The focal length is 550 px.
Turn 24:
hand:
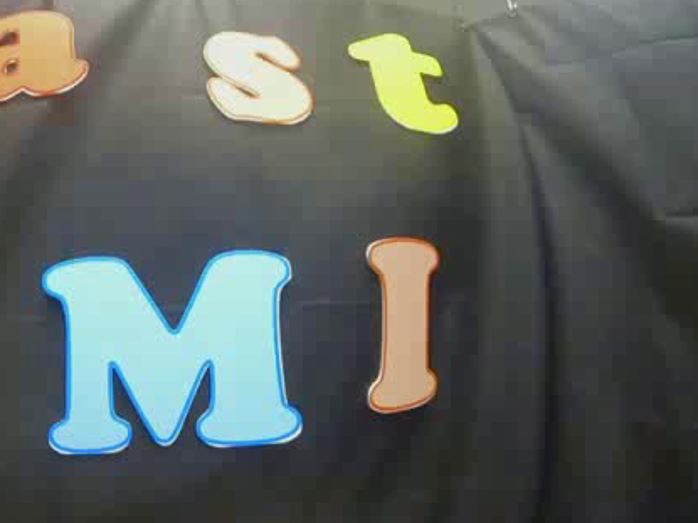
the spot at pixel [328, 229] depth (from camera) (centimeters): 90.5
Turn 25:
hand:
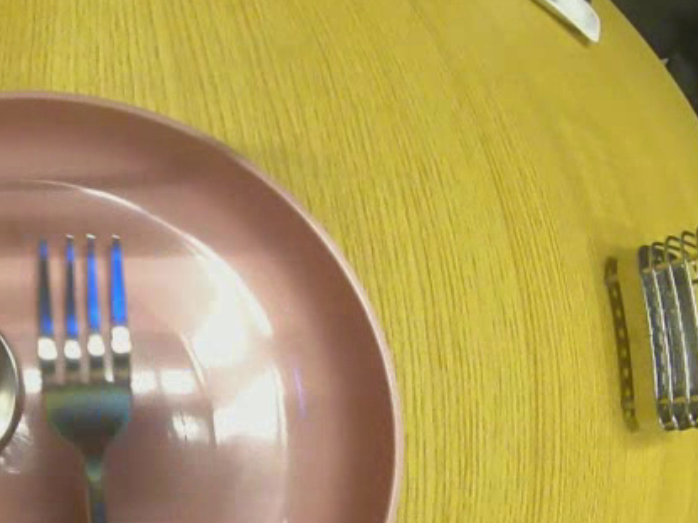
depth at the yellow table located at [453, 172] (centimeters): 24.7
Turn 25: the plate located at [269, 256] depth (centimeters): 16.2
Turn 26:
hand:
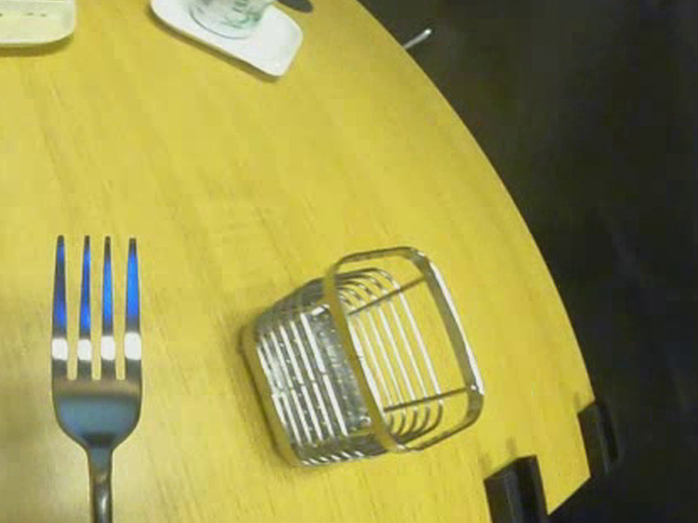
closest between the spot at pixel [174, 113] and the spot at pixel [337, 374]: spot at pixel [337, 374]
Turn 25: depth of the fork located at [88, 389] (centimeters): 12.9
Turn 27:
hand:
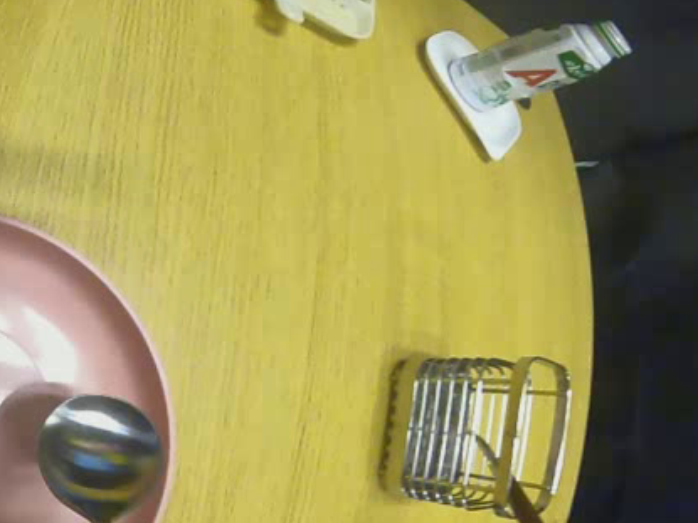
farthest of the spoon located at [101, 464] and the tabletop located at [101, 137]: tabletop
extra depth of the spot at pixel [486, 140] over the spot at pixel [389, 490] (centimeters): 19.4
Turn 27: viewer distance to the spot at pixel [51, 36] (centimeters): 26.3
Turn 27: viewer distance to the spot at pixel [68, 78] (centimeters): 26.2
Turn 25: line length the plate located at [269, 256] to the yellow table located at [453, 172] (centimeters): 12.0
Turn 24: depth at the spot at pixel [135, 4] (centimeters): 87.2
